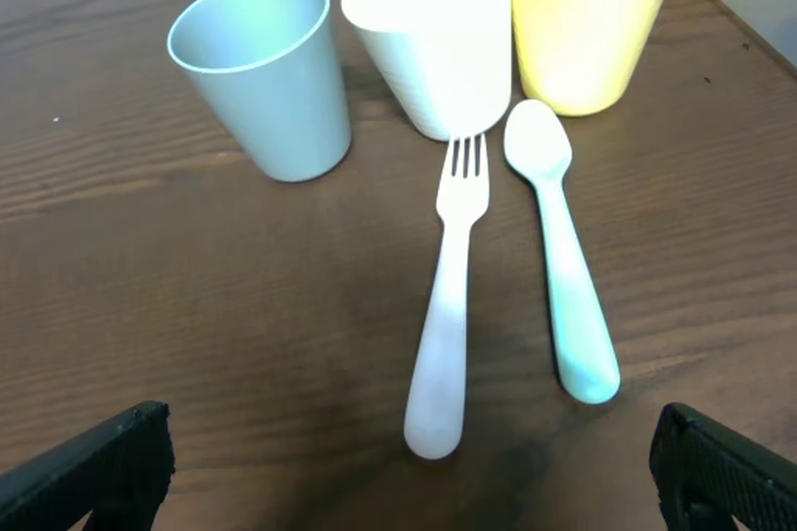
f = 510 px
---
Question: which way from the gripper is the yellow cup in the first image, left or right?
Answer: Right

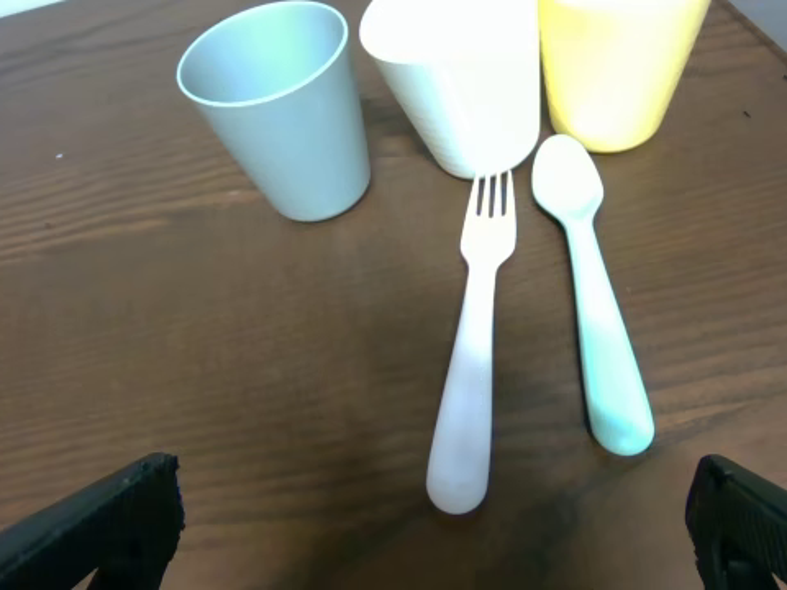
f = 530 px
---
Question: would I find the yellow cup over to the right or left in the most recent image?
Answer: Right

